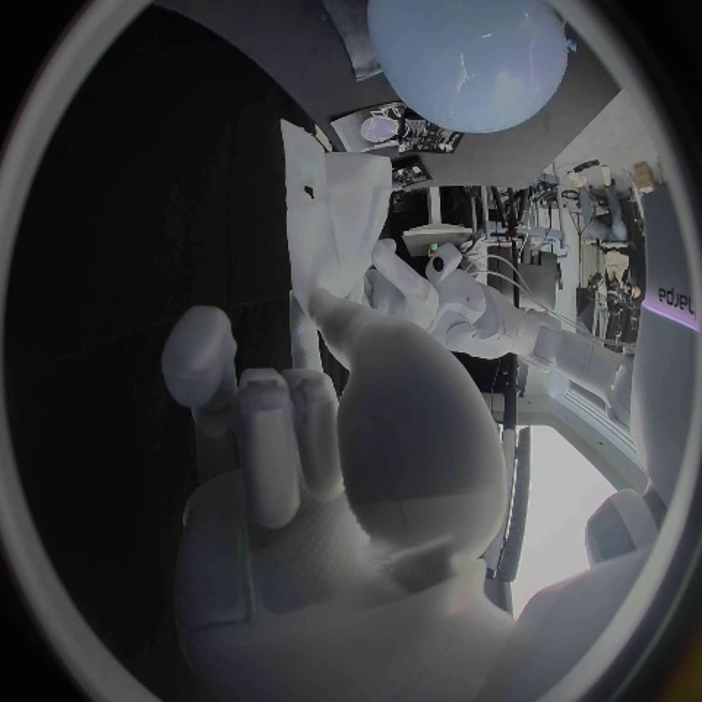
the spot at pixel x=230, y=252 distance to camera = 45.0 cm
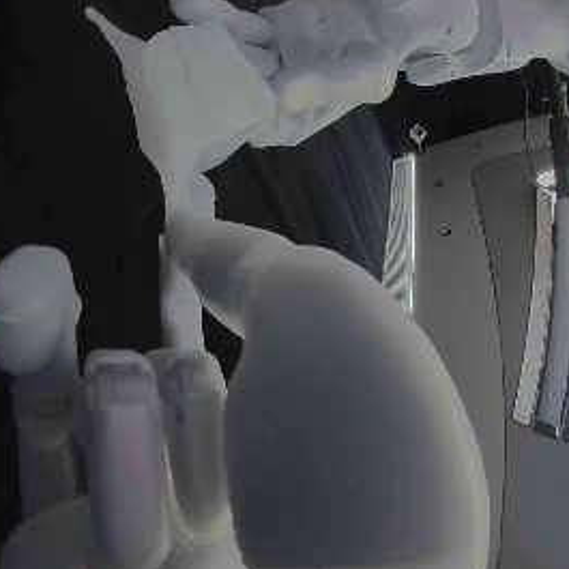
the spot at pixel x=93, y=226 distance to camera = 46.6 cm
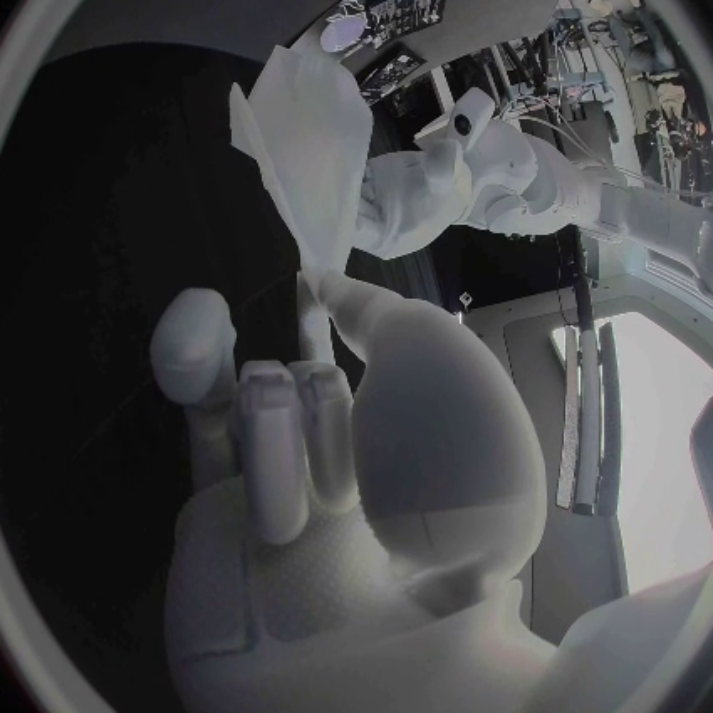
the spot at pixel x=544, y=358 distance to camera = 160.3 cm
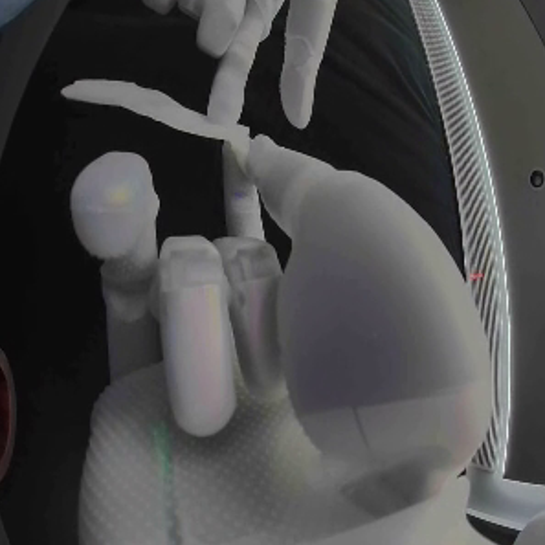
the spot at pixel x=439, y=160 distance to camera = 100.1 cm
